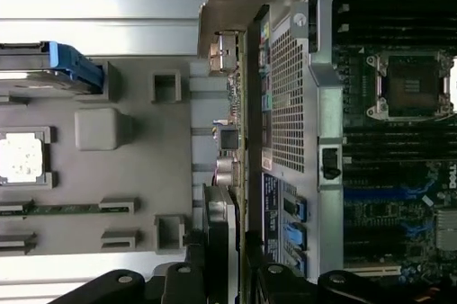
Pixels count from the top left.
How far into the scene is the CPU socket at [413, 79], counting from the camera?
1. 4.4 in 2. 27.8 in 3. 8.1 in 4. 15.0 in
4
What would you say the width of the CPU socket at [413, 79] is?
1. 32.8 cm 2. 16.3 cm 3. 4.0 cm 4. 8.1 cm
4
